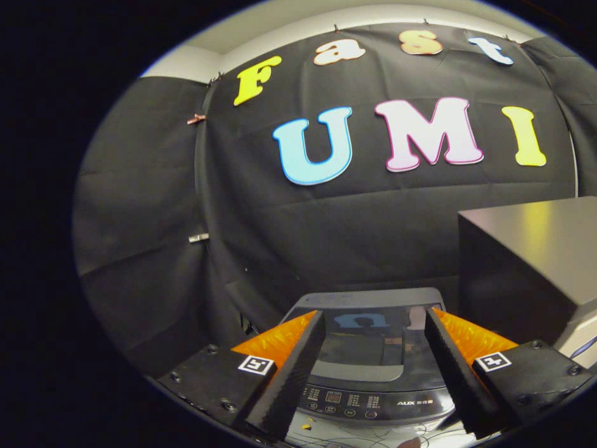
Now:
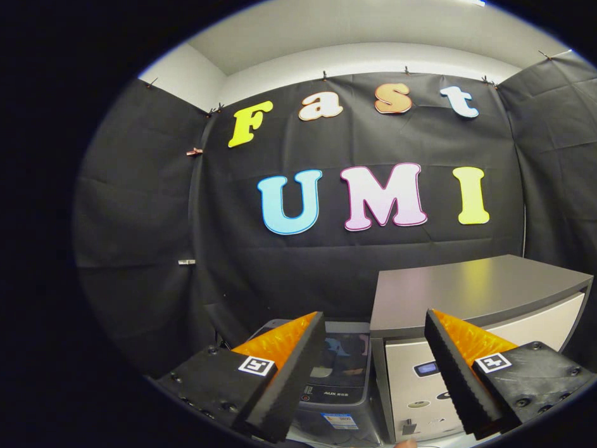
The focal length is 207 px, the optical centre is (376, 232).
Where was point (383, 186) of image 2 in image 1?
[428, 120]
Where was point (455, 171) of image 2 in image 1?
[504, 109]
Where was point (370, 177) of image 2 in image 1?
[411, 110]
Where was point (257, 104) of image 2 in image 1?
[263, 61]
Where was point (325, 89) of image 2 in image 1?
[340, 38]
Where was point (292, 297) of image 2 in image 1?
[327, 260]
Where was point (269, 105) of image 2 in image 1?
[277, 59]
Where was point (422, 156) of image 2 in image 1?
[466, 92]
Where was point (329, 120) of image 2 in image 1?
[351, 61]
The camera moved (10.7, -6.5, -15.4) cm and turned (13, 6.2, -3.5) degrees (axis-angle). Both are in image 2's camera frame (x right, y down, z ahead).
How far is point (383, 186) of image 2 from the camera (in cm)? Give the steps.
Same point in image 1: (428, 120)
Lens distortion: too large to triangulate
Depth: about 88.3 cm
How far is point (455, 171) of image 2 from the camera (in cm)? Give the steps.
Same point in image 1: (504, 109)
Lens distortion: too large to triangulate
Depth: about 87.4 cm
